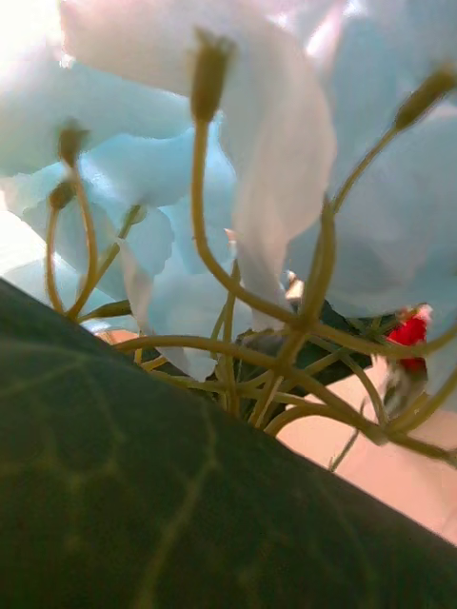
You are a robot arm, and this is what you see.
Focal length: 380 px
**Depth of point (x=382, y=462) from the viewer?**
Point (x=382, y=462) sits about 40.8 centimetres away.

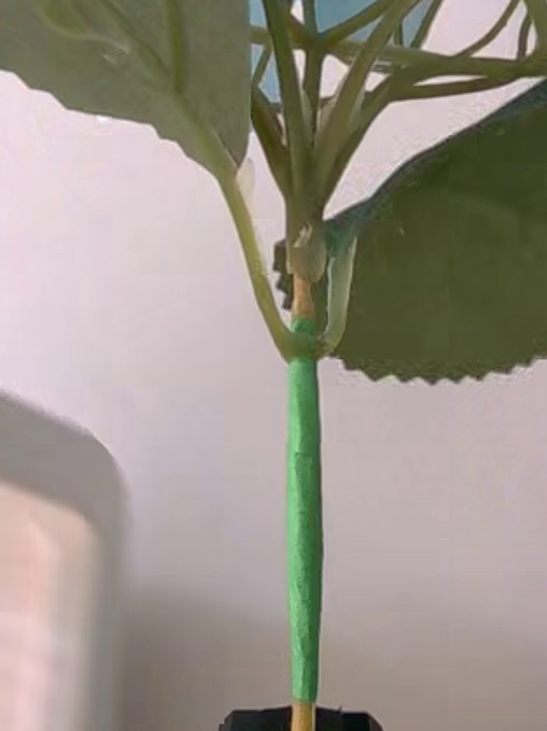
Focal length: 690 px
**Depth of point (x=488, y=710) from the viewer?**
Point (x=488, y=710) sits about 19.4 centimetres away.

